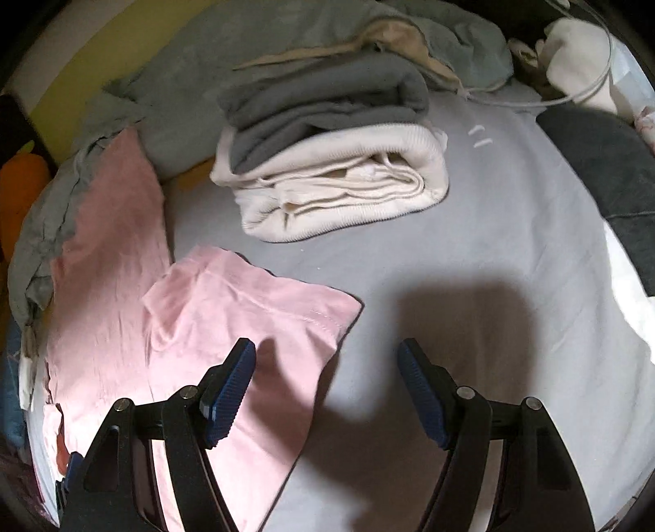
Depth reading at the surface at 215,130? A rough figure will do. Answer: 28 cm
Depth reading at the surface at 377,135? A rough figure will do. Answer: 13 cm
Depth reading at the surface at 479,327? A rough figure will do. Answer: 11 cm
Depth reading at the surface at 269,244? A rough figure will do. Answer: 18 cm
